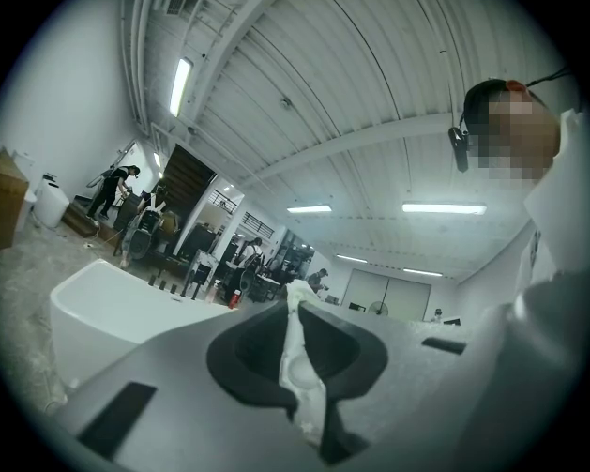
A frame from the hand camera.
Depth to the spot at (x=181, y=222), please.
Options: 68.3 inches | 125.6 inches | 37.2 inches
125.6 inches

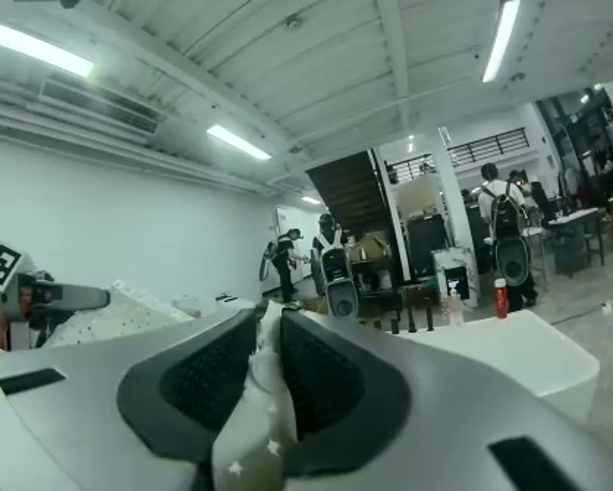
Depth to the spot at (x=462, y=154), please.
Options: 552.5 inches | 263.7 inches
263.7 inches

